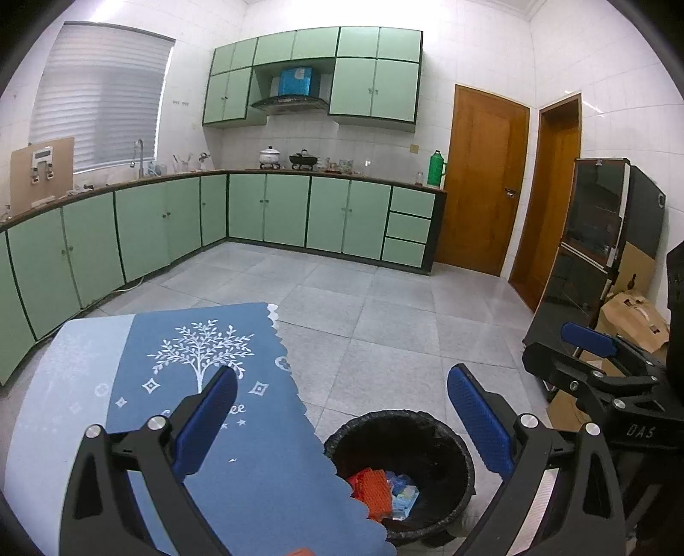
> Distance of the surface at (341, 294) relative to the black-lined trash bin @ (440, 432)?
(A) 723 mm
(B) 1326 mm
(C) 2431 mm
B
> If you stretched a string from the blue-white wrapper @ (404, 498) straight to the blue tree-print cloth @ (267, 435), how long would it be?
(A) 157 mm
(B) 85 mm
(C) 540 mm
(D) 291 mm
C
> I want the depth gap: how far behind the blue tree-print cloth @ (267, 435) is the blue-white wrapper @ (404, 498)?
(A) 153 mm
(B) 255 mm
B
> closest to cam between the surface at (327, 223) and the black-lined trash bin @ (440, 432)?
(A) the black-lined trash bin @ (440, 432)
(B) the surface at (327, 223)
A
> I want to know how far the surface at (523, 314) is from the camera.
(A) 3093 mm
(B) 5281 mm
(C) 1812 mm
(D) 1061 mm
C
